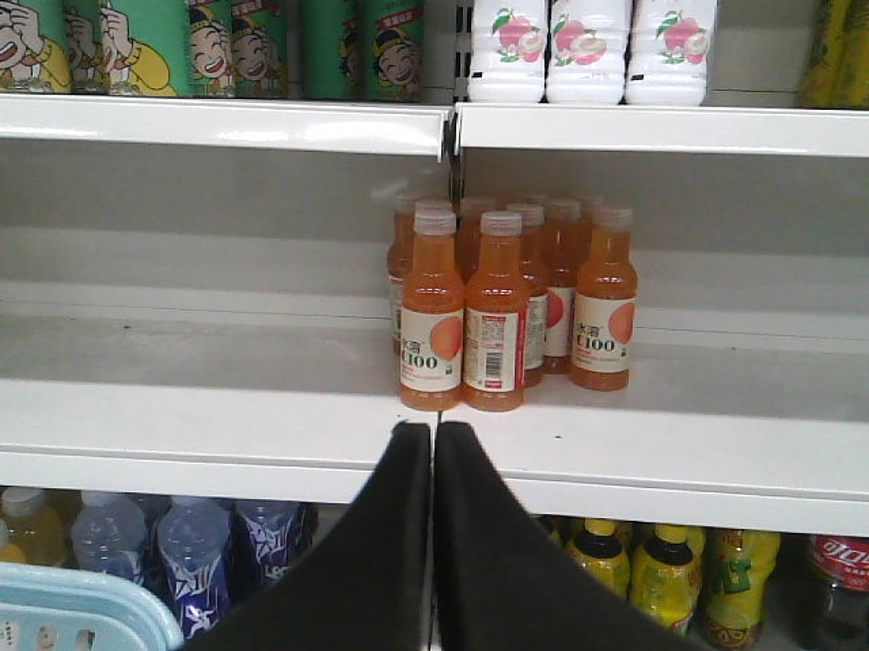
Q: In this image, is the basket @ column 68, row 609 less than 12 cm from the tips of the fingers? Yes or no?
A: no
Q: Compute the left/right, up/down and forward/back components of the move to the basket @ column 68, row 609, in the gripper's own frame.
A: left by 16.5 cm, then down by 17.2 cm, then forward by 14.1 cm
